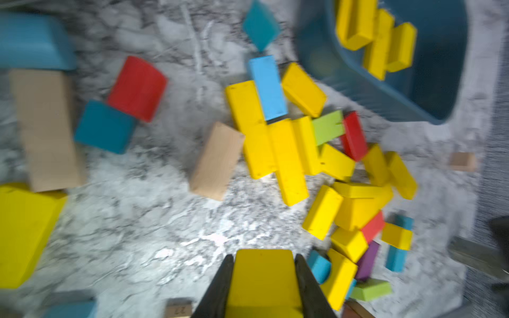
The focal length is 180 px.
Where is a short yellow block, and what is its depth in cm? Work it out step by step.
Location: (305, 94)
Edge pixels: (285, 73), (321, 111)
Size in pixels = sqrt((321 - 285)^2 + (111 - 73)^2) = 52 px
True size: about 5.9 cm
Depth = focal length * true size / size in pixels = 180 * 5.9 / 52 = 20.4 cm
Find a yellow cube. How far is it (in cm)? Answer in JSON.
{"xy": [349, 241], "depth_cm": 22.7}
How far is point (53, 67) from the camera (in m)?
0.113
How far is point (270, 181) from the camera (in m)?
0.203
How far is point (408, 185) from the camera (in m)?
0.292
